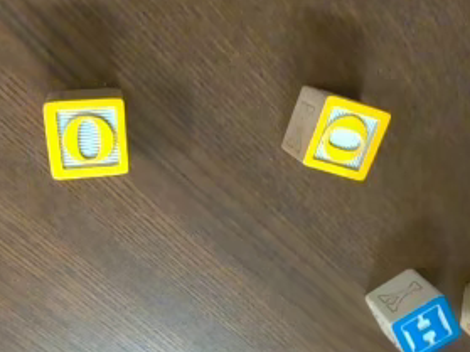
Question: Let me know whether the yellow-faced wooden block at [85, 112] exceeds 0.02 metres in width.
[A] No
[B] Yes
Answer: B

